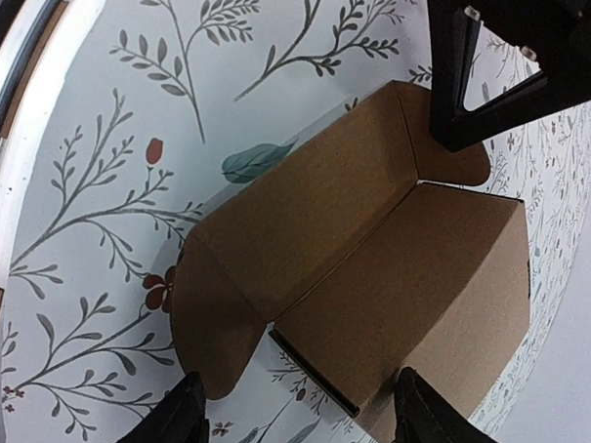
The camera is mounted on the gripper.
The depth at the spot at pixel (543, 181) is 28.5 centimetres.
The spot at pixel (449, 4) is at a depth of 8.0 centimetres.
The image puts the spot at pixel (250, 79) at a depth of 11.3 centimetres.
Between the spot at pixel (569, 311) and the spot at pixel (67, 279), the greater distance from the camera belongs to the spot at pixel (569, 311).
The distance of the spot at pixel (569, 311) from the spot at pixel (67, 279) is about 69.2 centimetres.
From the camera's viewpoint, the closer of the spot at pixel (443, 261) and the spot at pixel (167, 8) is the spot at pixel (167, 8).
